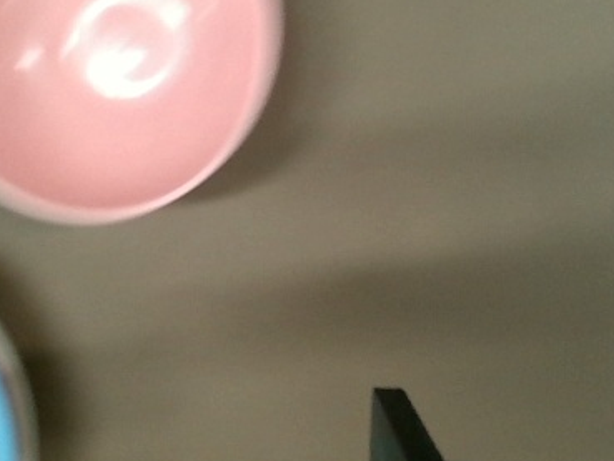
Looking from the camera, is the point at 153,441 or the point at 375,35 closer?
the point at 375,35

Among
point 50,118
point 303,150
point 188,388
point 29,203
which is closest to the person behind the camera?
point 29,203

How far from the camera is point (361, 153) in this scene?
27.7 cm

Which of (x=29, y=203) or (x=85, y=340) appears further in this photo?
(x=85, y=340)

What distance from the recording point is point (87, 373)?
0.30m

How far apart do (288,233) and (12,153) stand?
0.393ft

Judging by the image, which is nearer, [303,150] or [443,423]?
[303,150]

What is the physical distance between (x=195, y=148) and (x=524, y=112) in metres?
0.14

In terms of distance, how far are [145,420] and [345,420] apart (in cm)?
9.2

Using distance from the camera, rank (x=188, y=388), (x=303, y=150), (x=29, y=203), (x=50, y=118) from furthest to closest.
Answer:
(x=188, y=388), (x=303, y=150), (x=50, y=118), (x=29, y=203)

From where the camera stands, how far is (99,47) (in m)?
0.25

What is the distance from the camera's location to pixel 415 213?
0.28 metres

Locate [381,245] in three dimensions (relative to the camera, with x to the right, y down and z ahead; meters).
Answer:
(0.031, 0.006, 0.285)

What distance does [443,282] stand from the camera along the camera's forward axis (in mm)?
287

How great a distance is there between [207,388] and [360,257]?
0.09 metres

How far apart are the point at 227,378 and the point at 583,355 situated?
0.502ft

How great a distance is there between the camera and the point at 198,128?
0.804 ft

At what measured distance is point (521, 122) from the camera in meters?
0.27

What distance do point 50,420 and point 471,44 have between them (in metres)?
0.26

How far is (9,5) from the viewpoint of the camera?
23.6 cm

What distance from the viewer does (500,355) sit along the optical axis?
29.3 centimetres

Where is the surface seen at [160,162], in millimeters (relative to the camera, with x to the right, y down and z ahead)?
(-58, -27, 249)

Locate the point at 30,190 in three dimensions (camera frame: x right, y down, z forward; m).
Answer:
(-0.103, -0.015, 0.230)
